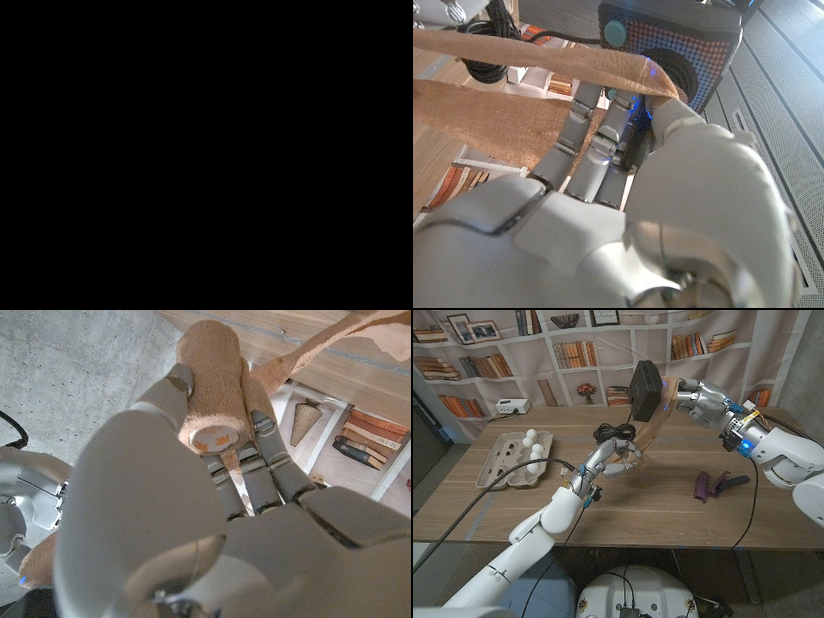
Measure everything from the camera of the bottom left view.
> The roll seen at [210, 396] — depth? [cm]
11.1
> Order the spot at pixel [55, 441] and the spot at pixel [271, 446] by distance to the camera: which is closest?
spot at pixel [271, 446]
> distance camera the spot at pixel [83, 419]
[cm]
81.7
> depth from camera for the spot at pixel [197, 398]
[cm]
11.2
